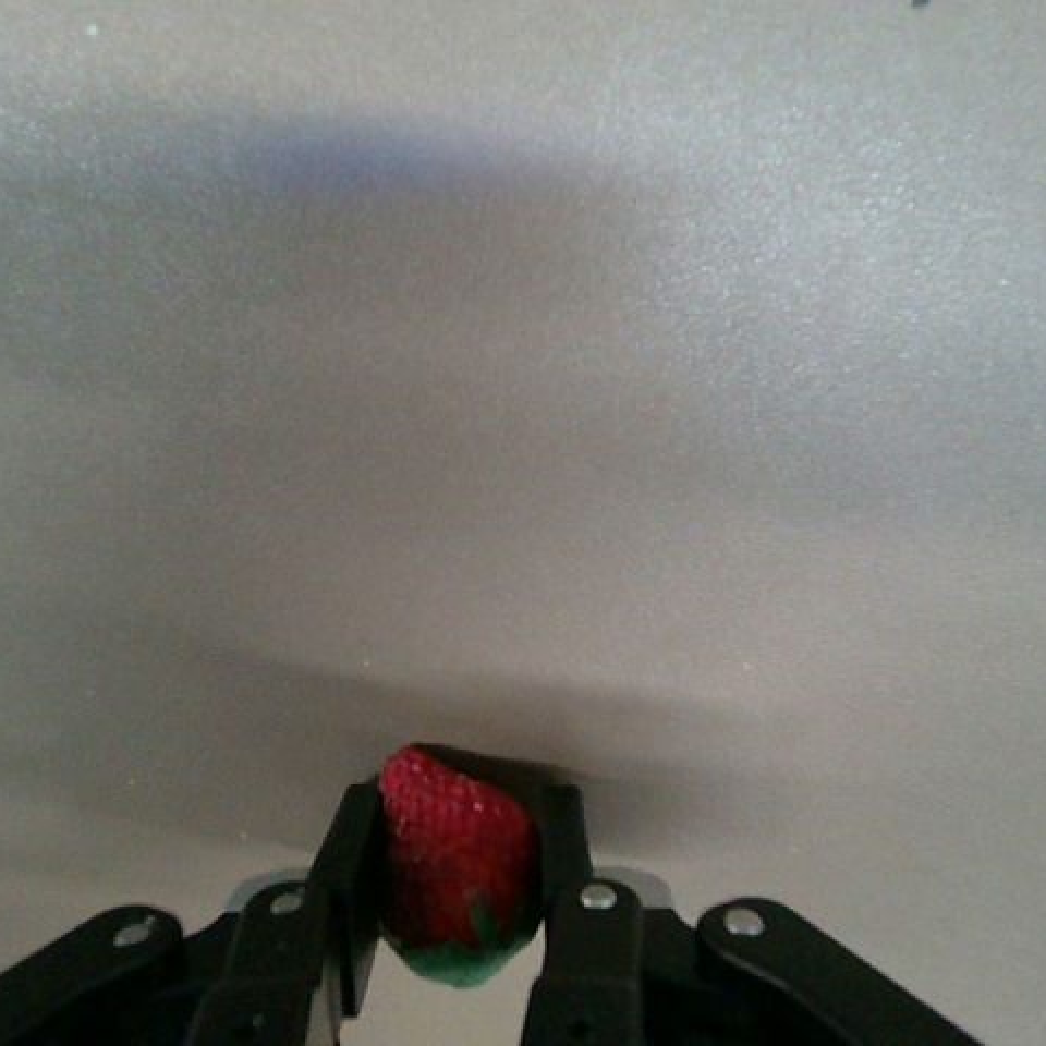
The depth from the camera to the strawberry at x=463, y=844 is 0.13 m.
